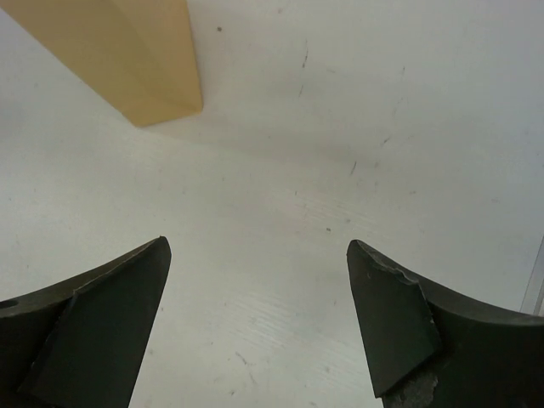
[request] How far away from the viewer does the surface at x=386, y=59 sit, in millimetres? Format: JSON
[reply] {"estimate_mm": 353}
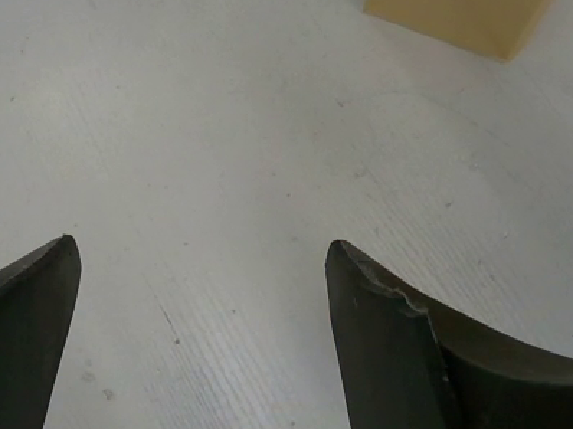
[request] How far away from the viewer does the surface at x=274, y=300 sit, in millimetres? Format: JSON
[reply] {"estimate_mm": 299}
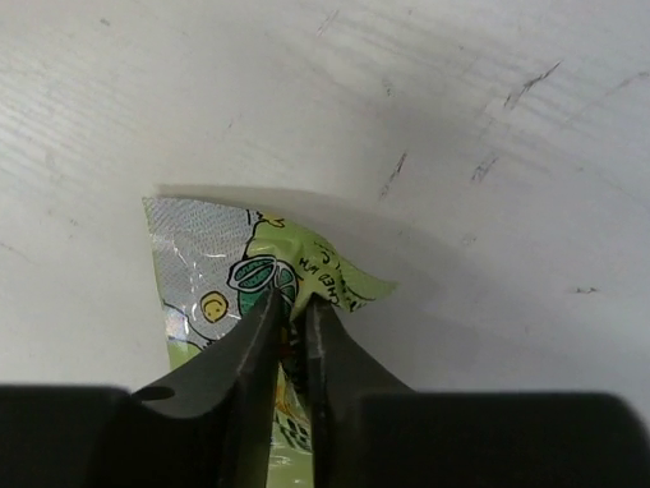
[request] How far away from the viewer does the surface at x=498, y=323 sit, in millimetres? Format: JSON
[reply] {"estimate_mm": 148}
